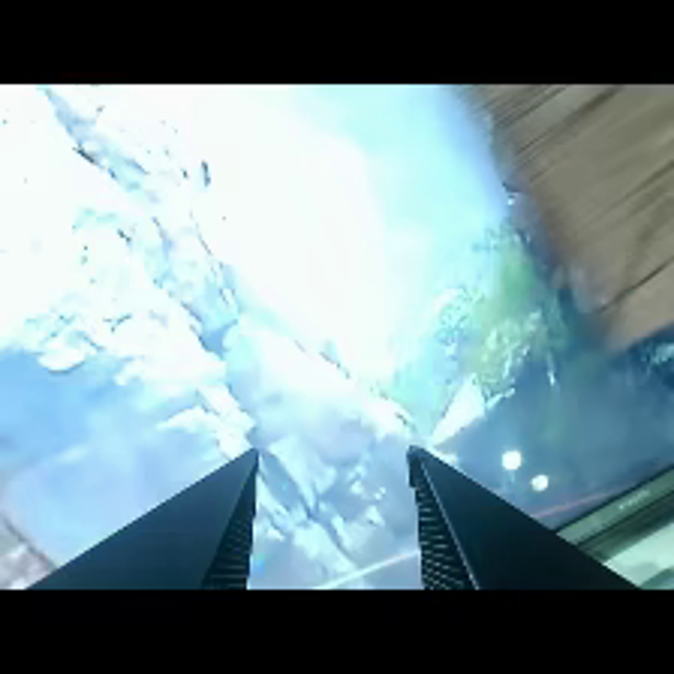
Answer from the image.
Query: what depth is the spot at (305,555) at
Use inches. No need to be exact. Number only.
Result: 13
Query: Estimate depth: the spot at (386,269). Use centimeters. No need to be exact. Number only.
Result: 33
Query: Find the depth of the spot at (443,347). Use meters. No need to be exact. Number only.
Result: 0.34
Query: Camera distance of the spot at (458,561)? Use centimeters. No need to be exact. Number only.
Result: 13
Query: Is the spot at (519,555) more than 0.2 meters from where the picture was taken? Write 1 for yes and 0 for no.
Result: 0
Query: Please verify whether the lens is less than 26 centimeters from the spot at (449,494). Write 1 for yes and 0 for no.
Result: 1
